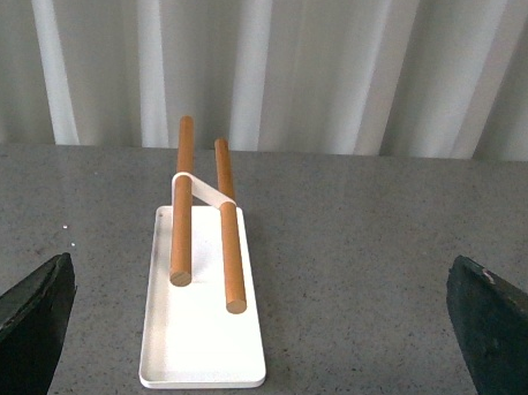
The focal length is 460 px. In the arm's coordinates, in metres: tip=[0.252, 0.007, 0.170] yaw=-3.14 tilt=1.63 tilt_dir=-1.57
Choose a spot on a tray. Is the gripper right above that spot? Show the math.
Tray: pixel (196, 337)
Where the gripper would land: below the picture
Gap right in the picture ≈ -0.018 m
Gap up in the picture ≈ 0.229 m
Picture right, in the arm's axes = (cos(yaw), sin(yaw)) = (cos(-3.14), sin(-3.14)) = (-1.000, -0.002)
Picture up, in the arm's axes = (-sin(yaw), cos(yaw)) = (0.002, -1.000)
Move = gap right * picture right + gap up * picture up = -0.018 * (-1.000, -0.002) + 0.229 * (0.002, -1.000) = (0.018, -0.229) m
Target = tip + move = (0.252, 0.007) + (0.018, -0.229) = (0.270, -0.222) m
Distance to move = sqrt(0.018^2 + (-0.229)^2) = 0.230 m
Lined up (within 0.02 m)? 0.230 >= 0.02, so no
